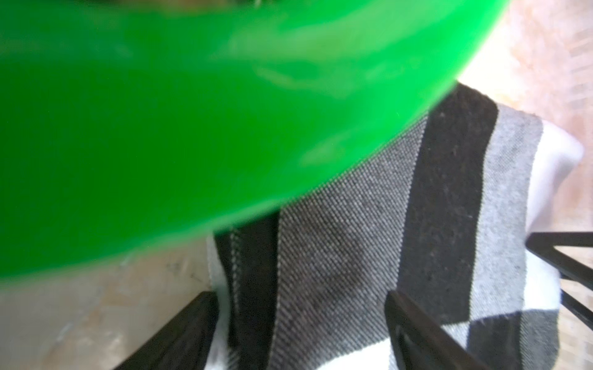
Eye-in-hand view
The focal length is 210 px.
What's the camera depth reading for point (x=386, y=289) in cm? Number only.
11.4

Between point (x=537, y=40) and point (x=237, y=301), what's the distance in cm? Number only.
35.4

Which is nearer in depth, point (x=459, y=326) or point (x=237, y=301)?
point (x=237, y=301)

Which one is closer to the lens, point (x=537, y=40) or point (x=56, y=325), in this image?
point (x=56, y=325)

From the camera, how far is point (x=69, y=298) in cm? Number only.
7.5

